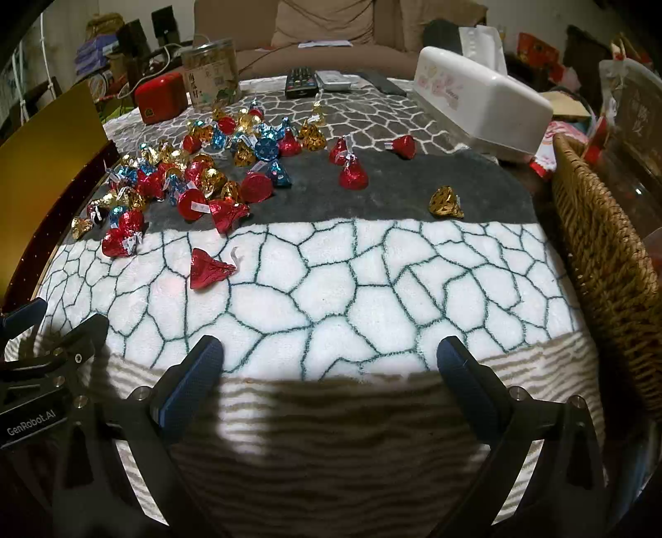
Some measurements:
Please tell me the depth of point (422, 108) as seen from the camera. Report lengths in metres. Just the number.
0.275

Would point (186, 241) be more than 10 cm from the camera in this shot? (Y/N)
Y.

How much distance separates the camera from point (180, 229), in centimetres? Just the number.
15.4

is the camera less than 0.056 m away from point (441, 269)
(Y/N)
N.

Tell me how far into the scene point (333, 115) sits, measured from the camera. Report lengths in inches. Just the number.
10.3

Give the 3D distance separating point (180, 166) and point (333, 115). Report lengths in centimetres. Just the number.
17.8

